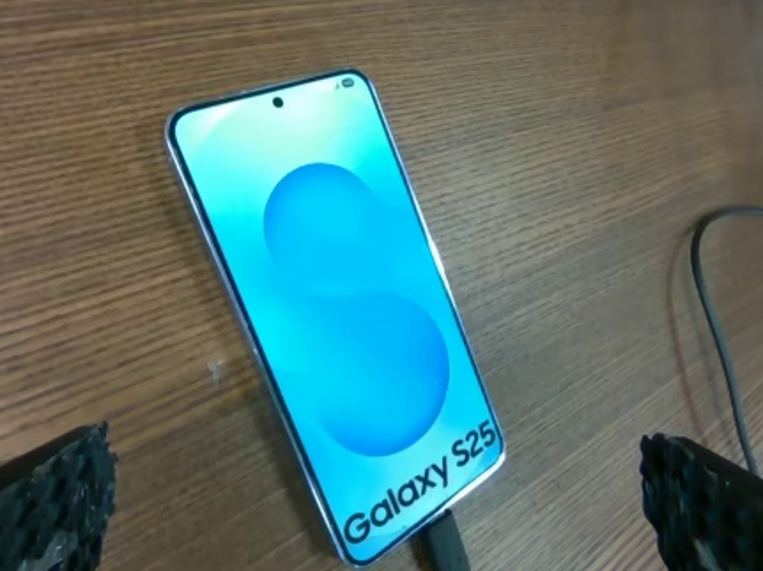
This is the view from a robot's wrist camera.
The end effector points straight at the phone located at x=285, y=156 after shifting 3.1 centimetres left and 2.4 centimetres up.
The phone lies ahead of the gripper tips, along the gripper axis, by 9.7 centimetres.
